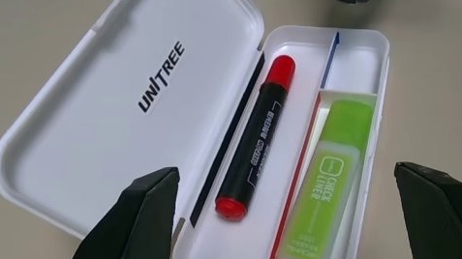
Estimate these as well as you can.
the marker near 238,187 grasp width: 17 millimeters
